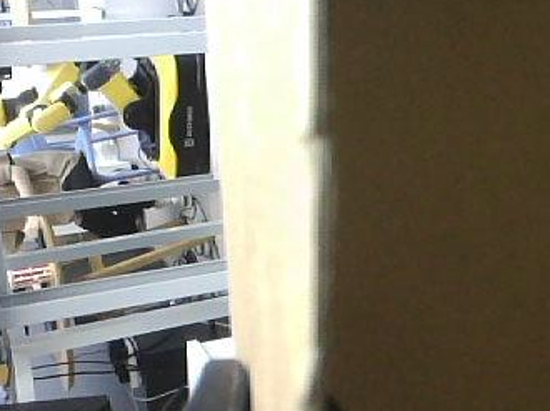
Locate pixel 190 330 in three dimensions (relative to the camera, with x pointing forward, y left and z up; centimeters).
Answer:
(200.6, 20.5, -30.5)

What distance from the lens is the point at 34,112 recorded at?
2703 millimetres

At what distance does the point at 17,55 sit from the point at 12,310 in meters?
0.501

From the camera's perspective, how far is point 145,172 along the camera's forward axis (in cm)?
307.4

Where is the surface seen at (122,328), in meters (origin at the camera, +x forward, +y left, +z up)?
(1.783, 0.331, -0.268)

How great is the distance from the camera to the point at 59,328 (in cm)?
176.7

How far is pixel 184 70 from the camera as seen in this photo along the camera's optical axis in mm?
2881

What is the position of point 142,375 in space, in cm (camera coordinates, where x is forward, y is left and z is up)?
(202.3, 32.6, -41.9)

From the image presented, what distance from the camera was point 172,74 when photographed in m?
2.860

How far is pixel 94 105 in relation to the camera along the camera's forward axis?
301.2 cm

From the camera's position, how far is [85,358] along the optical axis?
2.167 m

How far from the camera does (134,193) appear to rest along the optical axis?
7.933 ft

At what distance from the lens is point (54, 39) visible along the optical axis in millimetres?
1584

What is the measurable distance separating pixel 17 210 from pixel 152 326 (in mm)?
495
